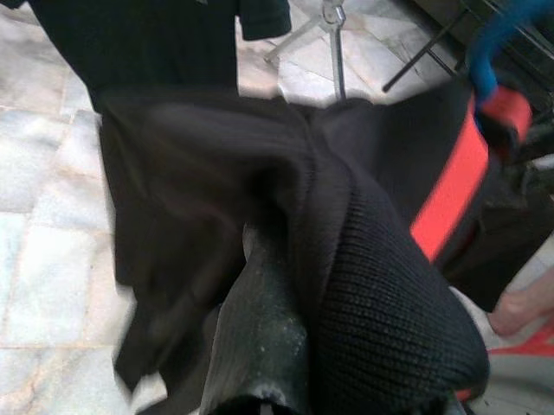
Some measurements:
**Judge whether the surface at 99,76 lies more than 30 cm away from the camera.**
Yes.

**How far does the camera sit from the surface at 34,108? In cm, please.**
I'd say 92.1 cm.

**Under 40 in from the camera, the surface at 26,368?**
Yes.

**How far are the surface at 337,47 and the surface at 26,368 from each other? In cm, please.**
Straight line: 100.8 cm.

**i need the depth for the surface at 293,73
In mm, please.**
It's about 1194 mm away.

